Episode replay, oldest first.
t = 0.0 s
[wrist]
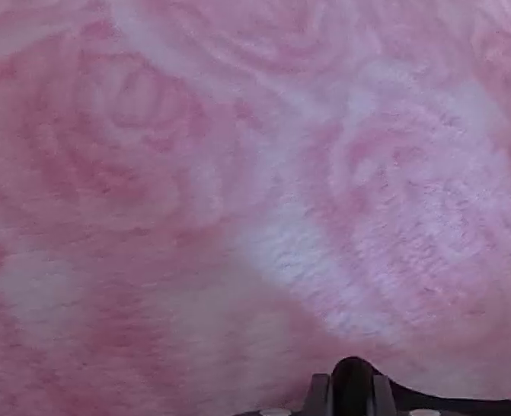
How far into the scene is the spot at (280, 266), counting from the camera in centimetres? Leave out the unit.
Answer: 17.7
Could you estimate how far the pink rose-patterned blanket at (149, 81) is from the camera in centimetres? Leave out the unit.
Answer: 19.3
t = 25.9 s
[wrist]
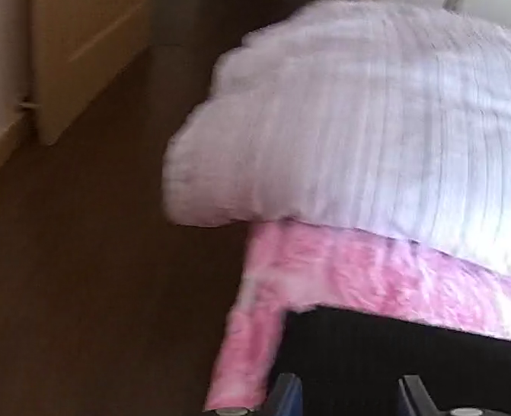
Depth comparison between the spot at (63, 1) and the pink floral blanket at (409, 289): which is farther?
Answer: spot at (63, 1)
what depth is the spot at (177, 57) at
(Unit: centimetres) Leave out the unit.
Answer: 199.7
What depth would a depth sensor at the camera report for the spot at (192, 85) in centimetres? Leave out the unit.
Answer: 184.7
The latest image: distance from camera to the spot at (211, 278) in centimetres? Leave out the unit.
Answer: 125.1
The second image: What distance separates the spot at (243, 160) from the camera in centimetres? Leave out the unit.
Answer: 63.4
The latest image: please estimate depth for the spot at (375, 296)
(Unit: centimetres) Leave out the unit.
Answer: 58.4
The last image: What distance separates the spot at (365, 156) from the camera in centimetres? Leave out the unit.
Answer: 61.7
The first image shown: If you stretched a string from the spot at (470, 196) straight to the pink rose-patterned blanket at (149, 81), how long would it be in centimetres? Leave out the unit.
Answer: 14.8
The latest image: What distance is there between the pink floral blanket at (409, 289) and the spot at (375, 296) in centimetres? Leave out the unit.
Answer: 4.5
